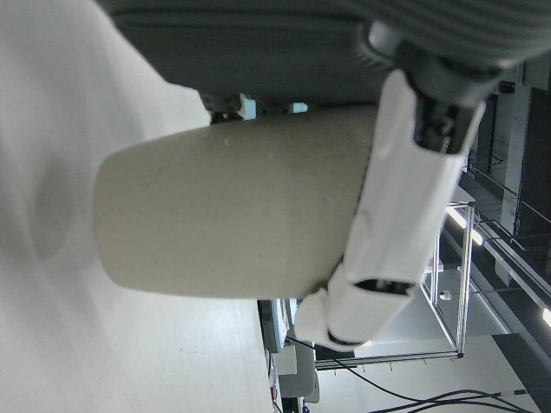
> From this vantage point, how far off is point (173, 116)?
about 30.8 centimetres
